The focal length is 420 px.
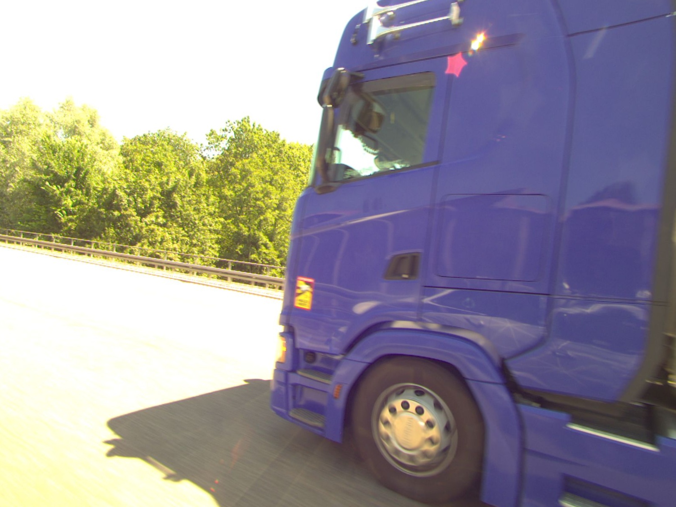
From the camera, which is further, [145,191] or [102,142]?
[102,142]

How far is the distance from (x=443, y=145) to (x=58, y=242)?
1388 inches

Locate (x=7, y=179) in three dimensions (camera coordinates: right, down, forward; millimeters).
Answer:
(-29072, -6249, 36890)

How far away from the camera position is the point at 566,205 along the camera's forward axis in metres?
2.41

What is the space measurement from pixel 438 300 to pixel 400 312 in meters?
0.28

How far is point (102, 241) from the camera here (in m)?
29.0

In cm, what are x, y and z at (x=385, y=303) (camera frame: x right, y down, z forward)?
(35, 35, 302)

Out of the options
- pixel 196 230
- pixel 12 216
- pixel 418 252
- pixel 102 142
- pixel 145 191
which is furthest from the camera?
pixel 102 142

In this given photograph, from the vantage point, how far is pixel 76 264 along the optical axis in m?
22.7

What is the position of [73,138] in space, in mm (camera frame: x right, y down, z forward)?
(-24489, -10221, 38920)

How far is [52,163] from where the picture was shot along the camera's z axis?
3379 centimetres

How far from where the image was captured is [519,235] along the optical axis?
8.35 ft

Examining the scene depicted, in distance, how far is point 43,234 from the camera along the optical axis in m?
33.5

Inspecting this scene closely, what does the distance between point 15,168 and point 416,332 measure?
143ft

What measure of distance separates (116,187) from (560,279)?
31585 millimetres

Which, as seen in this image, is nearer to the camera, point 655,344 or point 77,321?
point 655,344

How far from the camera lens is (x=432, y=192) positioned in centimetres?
289

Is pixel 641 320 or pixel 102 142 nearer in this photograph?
pixel 641 320

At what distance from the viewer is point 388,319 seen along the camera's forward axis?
2.94 m

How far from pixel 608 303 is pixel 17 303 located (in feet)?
34.4

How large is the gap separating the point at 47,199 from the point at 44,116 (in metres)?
11.4

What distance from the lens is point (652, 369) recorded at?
215 cm

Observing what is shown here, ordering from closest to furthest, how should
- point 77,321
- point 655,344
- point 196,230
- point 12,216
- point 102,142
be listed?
1. point 655,344
2. point 77,321
3. point 196,230
4. point 12,216
5. point 102,142
